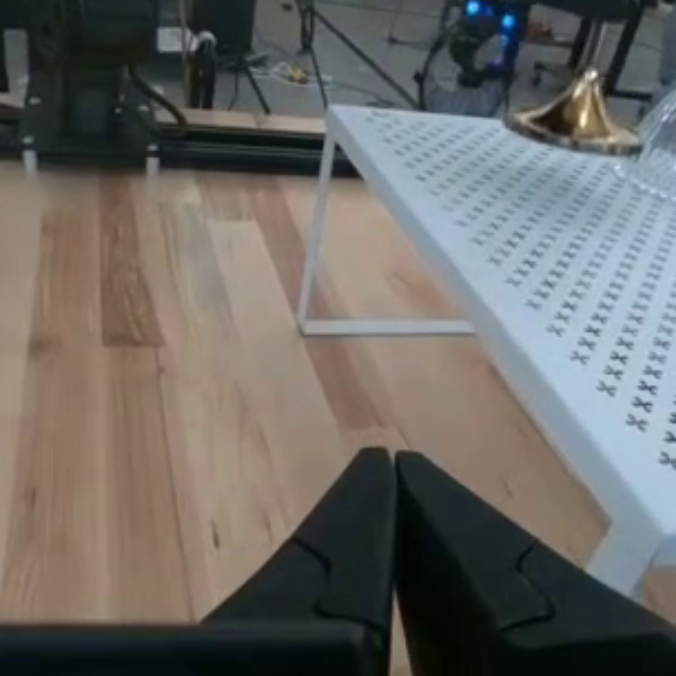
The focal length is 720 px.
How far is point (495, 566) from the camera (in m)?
0.067
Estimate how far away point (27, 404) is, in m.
0.390
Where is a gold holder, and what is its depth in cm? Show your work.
Location: (572, 123)
Edges: (568, 86), (638, 151)
Size in the image = sqrt((638 - 568)^2 + (151 - 86)^2) = 96 px
Actual size ≈ 5.4 cm
Distance = focal length * actual size / size in the image = 720 * 5.4 / 96 = 40.5 cm
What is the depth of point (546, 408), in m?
0.218
